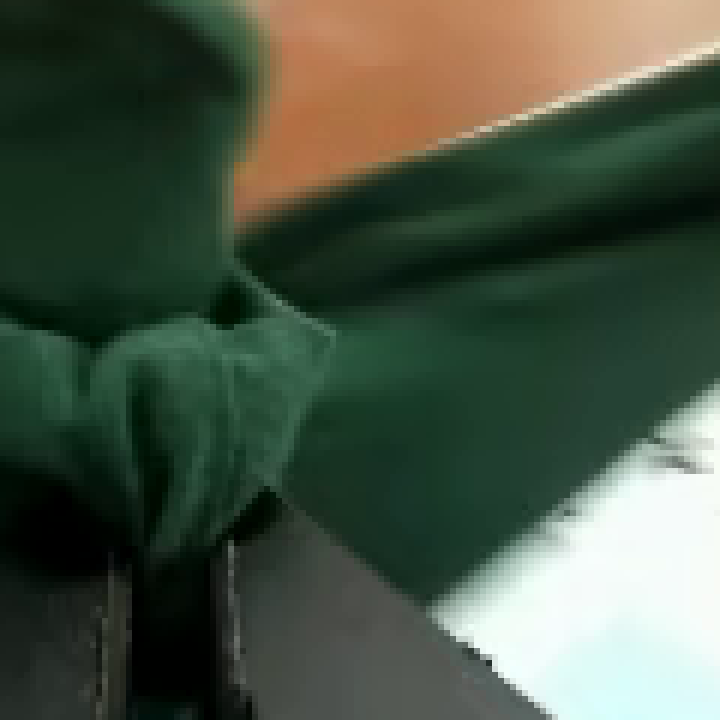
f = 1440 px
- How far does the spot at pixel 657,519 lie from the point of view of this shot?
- 1089mm
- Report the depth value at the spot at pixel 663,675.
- 976mm
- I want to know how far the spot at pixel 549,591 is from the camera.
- 987mm
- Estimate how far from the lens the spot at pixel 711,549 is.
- 1089mm
